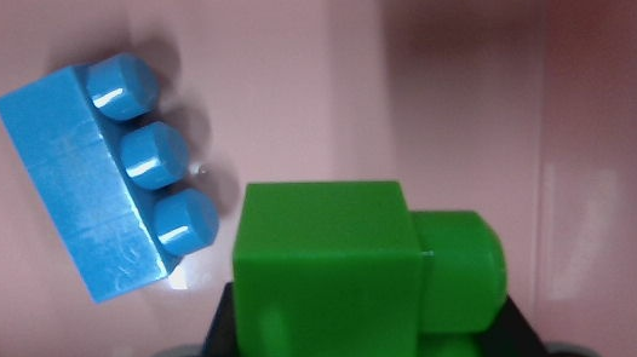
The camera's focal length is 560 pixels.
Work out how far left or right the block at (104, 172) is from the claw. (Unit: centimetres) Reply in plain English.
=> 10.2 centimeters to the left, approximately.
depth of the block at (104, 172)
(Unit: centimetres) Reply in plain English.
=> Approximately 23.4 centimeters.
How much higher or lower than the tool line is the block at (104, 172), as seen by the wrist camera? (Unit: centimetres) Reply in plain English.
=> Should be 2.2 centimeters up.
